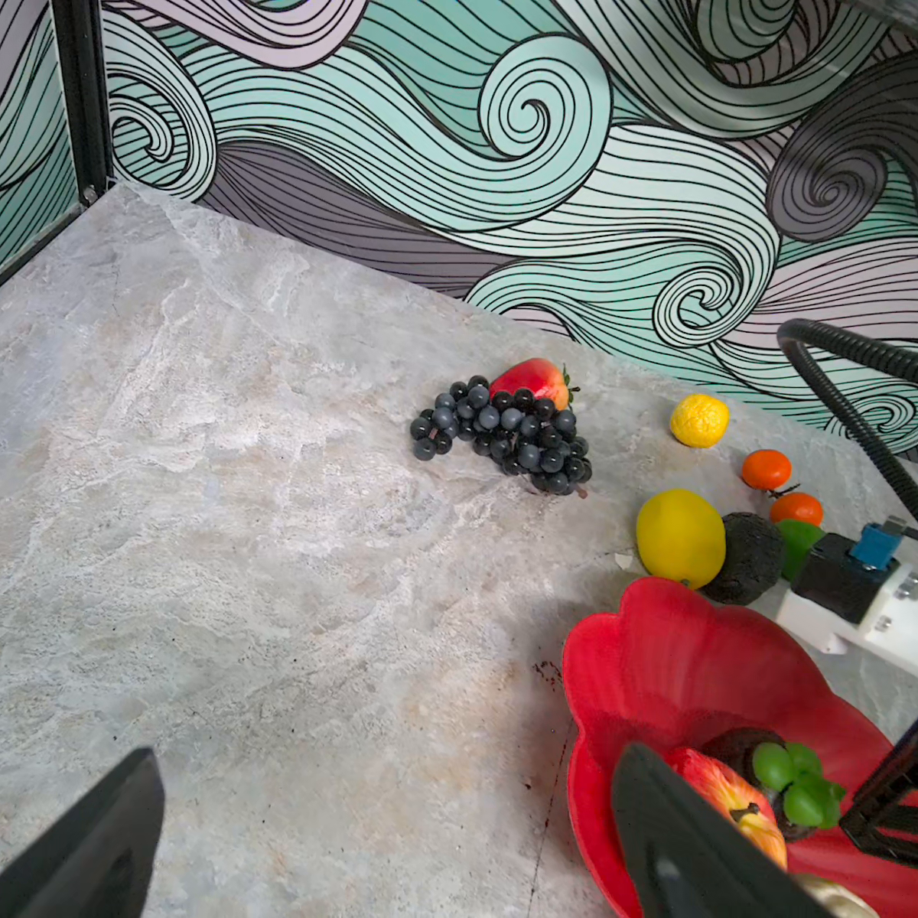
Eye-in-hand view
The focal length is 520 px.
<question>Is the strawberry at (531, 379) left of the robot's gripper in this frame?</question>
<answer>No.</answer>
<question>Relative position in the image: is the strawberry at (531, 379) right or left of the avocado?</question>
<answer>left</answer>
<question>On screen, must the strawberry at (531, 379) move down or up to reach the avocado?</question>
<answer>down</answer>
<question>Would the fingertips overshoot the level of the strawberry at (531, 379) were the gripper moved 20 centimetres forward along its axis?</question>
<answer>No.</answer>
